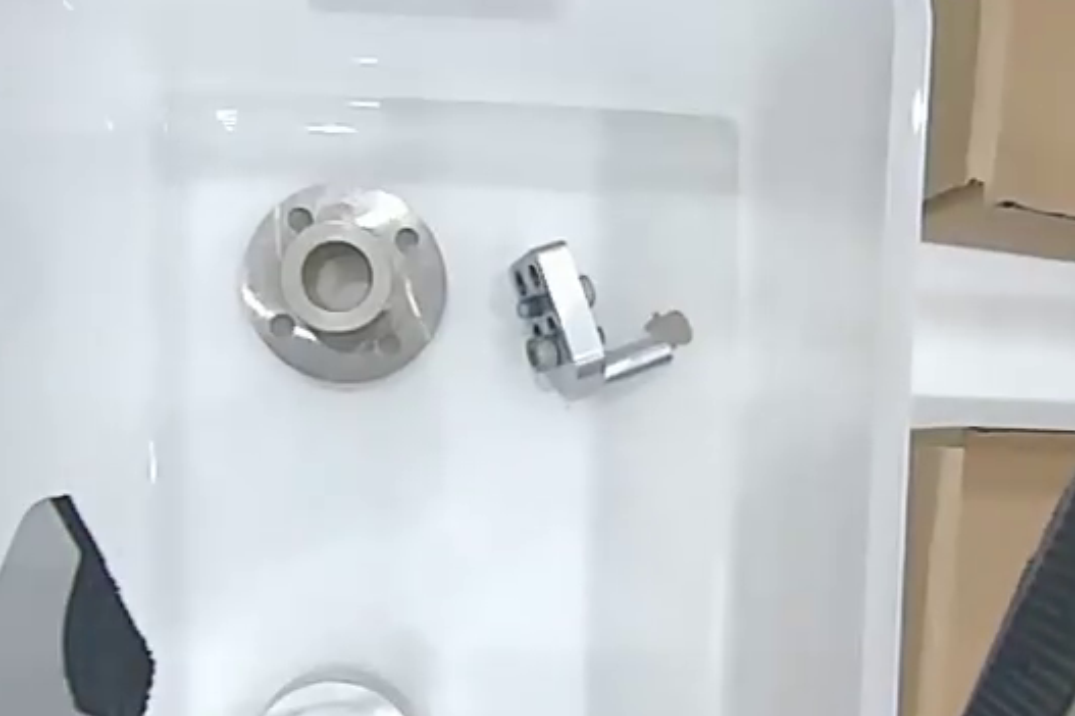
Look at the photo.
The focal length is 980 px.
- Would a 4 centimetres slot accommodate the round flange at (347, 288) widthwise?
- no
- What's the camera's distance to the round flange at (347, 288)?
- Roughly 27.7 centimetres.
